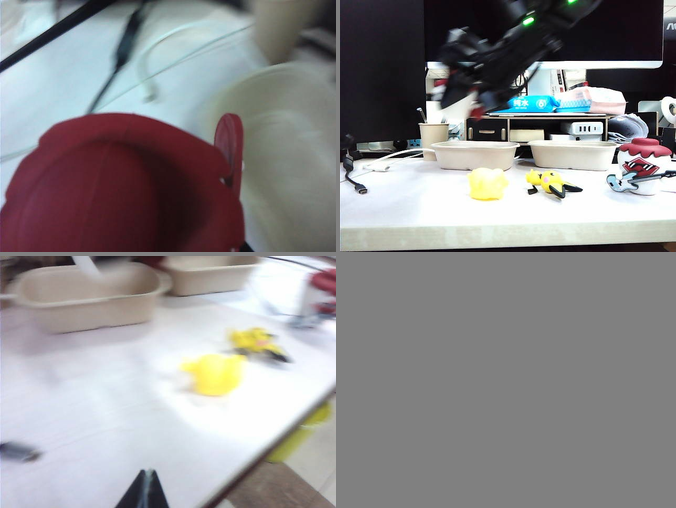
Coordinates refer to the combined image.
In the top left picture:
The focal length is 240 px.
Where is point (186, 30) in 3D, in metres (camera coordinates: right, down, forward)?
(0.021, -0.129, 0.328)

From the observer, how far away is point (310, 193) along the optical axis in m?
0.20

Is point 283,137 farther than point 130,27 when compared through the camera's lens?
No

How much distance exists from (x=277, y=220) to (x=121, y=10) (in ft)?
1.19

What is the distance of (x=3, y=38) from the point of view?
405mm

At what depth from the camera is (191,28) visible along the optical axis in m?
0.33

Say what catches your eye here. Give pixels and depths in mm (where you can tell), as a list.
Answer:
- dark-red cap (116, 184)
- box (294, 158): 214 mm

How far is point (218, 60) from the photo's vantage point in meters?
0.29

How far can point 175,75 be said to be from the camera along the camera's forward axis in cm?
29.4

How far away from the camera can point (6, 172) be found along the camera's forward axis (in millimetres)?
272

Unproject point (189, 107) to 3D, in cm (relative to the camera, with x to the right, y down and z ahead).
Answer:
(2.1, -2.0, 26.7)

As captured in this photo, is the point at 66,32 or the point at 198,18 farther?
the point at 66,32

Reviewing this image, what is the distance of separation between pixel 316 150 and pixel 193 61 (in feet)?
0.55

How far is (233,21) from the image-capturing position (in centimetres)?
31.8

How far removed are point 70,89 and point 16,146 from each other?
94 mm

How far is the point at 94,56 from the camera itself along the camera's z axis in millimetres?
342

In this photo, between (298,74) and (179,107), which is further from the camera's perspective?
(179,107)

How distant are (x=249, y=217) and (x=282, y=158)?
0.06m
